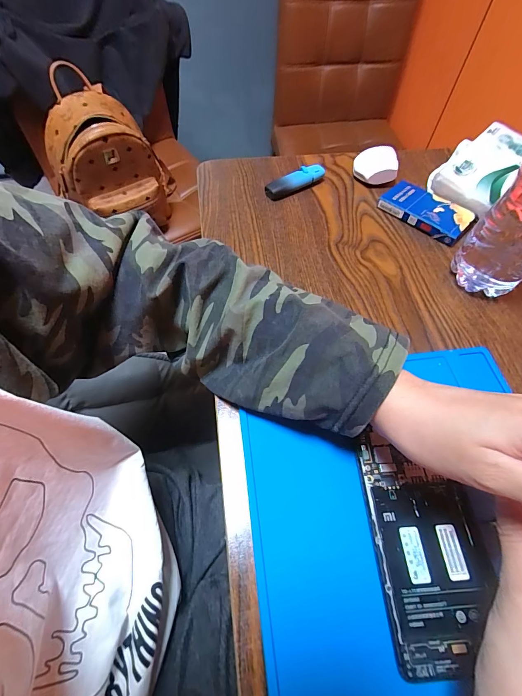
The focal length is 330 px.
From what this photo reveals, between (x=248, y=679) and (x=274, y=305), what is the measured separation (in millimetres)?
221

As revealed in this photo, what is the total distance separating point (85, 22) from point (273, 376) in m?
1.023

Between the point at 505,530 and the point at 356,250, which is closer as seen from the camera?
the point at 505,530

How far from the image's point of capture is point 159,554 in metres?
0.319

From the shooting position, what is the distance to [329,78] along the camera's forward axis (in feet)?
3.480

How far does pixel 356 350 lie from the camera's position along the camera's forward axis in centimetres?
20.9

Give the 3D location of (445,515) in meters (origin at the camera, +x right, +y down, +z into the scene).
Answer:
(0.126, 0.114, 0.225)

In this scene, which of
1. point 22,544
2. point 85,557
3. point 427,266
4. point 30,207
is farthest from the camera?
point 427,266

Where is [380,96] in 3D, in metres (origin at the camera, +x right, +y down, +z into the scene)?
(0.411, -0.862, 1.125)

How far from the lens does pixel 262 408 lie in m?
0.245

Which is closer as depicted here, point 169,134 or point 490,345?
point 490,345

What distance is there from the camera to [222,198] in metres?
0.410

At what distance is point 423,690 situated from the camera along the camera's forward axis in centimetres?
18.3

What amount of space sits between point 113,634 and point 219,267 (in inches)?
13.14

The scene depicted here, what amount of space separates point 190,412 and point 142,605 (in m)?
0.255

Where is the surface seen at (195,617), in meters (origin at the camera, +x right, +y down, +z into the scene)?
(-0.071, 0.291, 0.354)

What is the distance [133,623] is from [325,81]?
139.6cm

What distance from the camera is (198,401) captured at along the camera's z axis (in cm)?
52.0

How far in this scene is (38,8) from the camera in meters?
0.702

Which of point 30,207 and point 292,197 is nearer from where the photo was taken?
point 30,207

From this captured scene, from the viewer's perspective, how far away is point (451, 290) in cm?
33.9

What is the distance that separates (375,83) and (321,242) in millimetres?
1083

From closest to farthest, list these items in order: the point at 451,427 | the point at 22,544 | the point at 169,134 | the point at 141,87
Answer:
the point at 451,427 < the point at 22,544 < the point at 141,87 < the point at 169,134
